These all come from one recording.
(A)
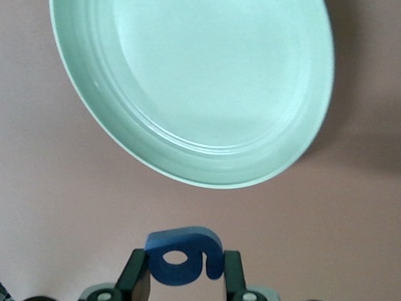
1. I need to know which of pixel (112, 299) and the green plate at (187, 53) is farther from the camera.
I'd go with the green plate at (187, 53).
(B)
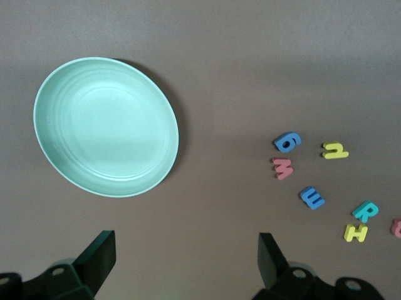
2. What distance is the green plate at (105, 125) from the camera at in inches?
13.7 in or so.
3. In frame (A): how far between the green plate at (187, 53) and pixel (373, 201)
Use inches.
approx 6.4 in
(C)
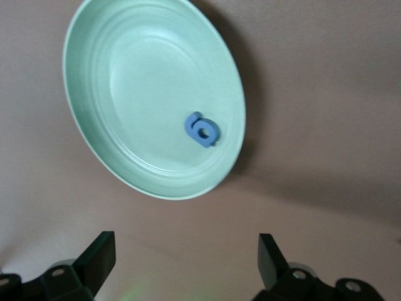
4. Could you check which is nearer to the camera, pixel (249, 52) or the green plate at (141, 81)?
Pixel (249, 52), I think.
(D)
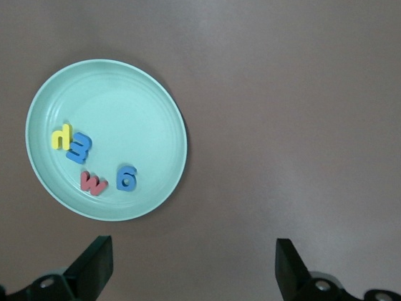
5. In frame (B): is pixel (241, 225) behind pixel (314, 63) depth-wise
yep
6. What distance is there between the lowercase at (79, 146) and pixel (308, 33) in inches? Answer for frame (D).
Just about 12.4 in.
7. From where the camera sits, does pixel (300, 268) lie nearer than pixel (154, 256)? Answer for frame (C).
yep
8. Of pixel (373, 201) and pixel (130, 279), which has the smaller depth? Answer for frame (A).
Pixel (130, 279), by the look of it.
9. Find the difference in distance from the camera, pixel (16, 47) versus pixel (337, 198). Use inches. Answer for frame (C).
Depth difference is 3.7 in.
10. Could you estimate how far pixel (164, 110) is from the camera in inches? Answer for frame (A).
Its depth is about 11.0 in.
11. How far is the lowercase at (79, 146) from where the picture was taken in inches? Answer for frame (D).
It's about 14.2 in away.
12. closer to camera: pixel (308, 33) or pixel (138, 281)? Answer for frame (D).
Pretty sure it's pixel (308, 33).
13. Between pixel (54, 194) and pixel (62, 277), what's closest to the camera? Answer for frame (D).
Pixel (62, 277), it seems.
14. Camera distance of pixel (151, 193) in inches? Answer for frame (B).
Around 15.5 in.
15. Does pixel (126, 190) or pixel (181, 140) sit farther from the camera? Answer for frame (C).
That's pixel (126, 190).
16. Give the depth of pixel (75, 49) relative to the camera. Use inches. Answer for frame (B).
Roughly 12.3 in from the viewpoint.
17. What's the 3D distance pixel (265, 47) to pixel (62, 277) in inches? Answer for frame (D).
Approximately 12.1 in.
